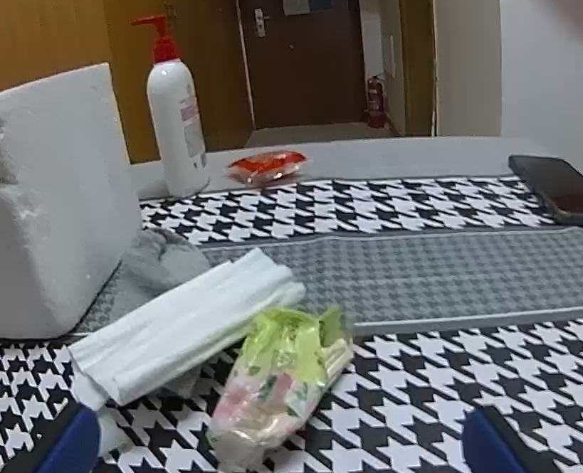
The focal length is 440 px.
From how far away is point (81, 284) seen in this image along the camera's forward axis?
262 millimetres

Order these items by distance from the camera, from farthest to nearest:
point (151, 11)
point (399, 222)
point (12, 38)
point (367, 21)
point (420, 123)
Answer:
point (367, 21) > point (420, 123) > point (151, 11) > point (12, 38) > point (399, 222)

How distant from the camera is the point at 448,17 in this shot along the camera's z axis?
5.183ft

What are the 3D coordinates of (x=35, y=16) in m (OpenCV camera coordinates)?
(-0.899, -0.819, 1.226)

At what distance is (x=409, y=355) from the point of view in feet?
0.691

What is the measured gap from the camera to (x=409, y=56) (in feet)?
8.306

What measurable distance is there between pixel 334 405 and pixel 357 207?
0.218 m

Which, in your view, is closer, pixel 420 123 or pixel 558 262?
pixel 558 262

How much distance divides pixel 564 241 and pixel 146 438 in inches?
12.52

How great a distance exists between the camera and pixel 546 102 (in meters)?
1.168

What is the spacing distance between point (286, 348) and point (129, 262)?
15.0 cm

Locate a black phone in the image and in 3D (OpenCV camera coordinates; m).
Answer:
(564,200), at (0.243, -0.038, 0.334)

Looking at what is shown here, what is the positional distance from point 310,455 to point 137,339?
0.098m

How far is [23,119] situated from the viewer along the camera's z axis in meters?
0.210

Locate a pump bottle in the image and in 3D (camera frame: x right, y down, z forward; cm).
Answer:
(176, 118), at (-11.2, -11.9, 41.3)

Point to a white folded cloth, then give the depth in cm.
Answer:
(187, 338), 18.8 cm

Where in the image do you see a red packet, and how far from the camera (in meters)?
[269, 168], 0.439 meters

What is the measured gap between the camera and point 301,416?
0.155 meters

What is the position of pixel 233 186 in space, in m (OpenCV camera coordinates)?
(-0.062, -0.053, 0.460)

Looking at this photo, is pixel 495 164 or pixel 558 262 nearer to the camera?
pixel 558 262

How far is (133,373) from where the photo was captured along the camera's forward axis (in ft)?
0.543

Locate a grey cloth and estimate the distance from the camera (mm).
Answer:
(166, 260), 304 mm
